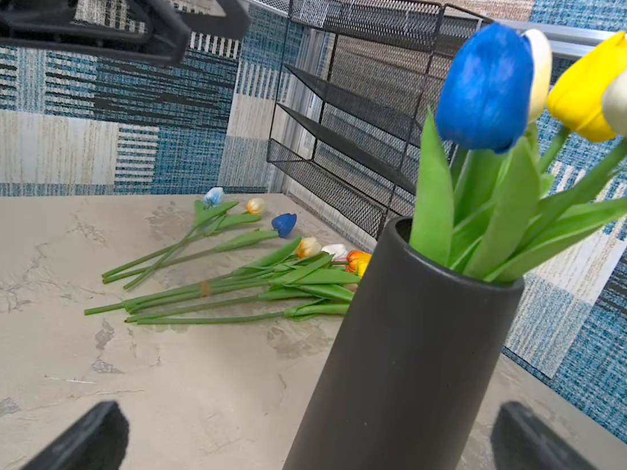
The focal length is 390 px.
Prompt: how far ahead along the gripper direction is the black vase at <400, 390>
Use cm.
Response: That'd be 6.5 centimeters.

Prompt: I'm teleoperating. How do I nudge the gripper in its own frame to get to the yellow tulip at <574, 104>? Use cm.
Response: The gripper should go 12.3 centimeters right, 4.9 centimeters up and 11.3 centimeters forward.

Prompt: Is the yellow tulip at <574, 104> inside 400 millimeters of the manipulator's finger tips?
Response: yes

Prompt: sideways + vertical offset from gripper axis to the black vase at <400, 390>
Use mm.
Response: Aligning the claw with the black vase at <400, 390> in the end effector's frame takes 45 millimeters right and 67 millimeters down.

